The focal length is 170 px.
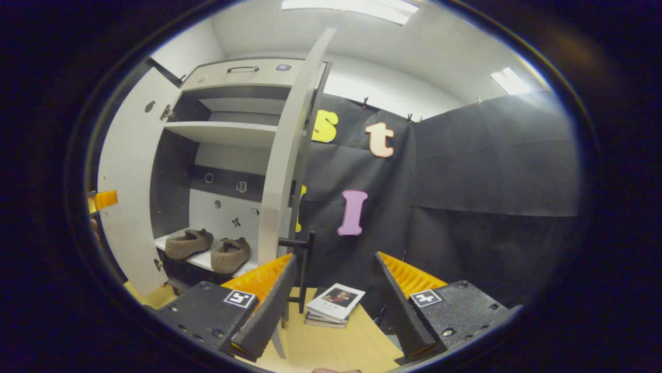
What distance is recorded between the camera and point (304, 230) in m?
0.888

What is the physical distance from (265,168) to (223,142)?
0.225 meters

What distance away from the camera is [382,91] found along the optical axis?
110.7 cm

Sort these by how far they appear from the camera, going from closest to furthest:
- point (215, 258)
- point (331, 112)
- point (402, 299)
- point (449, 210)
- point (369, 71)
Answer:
1. point (402, 299)
2. point (215, 258)
3. point (449, 210)
4. point (331, 112)
5. point (369, 71)

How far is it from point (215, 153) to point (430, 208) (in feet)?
3.755

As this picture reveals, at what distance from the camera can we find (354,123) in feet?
3.250

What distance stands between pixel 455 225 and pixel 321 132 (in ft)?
3.124

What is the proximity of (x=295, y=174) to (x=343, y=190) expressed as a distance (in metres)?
0.581

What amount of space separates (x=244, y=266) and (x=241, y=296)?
17.66 inches

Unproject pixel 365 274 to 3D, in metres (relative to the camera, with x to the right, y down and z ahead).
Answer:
(0.226, 0.633, 0.960)

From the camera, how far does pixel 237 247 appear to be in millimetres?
425

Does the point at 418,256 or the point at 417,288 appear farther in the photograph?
the point at 418,256

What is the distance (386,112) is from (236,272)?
51.26 inches

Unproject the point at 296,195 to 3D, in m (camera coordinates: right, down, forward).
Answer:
(-0.081, 0.012, 0.367)

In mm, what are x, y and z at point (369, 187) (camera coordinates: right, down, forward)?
(215, -23, 944)

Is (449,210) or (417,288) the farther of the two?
(449,210)

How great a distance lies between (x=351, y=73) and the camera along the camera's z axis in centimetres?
109.6

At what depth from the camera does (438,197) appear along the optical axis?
77.5 centimetres

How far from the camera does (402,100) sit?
112.6 cm

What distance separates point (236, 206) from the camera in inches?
23.44

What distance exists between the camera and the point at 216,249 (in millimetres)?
357

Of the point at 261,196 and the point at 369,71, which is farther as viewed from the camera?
the point at 369,71

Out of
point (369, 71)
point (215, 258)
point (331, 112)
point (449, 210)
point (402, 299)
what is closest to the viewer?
point (402, 299)
